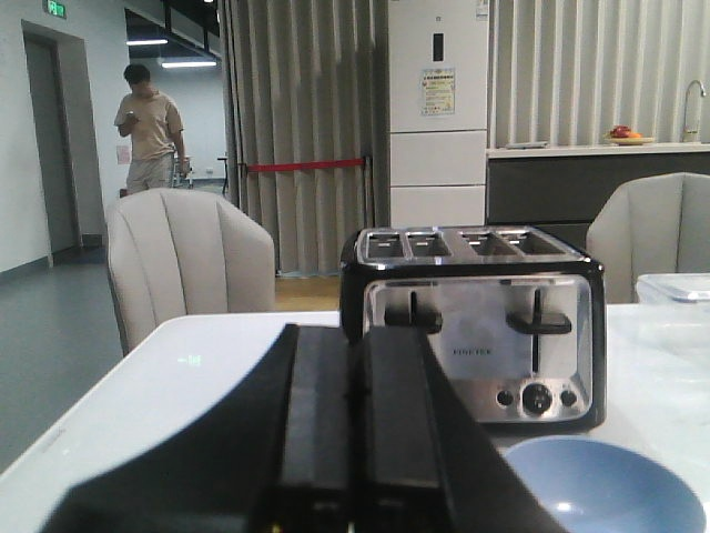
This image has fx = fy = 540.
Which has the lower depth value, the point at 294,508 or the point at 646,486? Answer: That would be the point at 294,508.
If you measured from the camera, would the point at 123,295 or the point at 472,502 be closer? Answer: Closer: the point at 472,502
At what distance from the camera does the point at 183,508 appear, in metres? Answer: It's 0.060 m away.
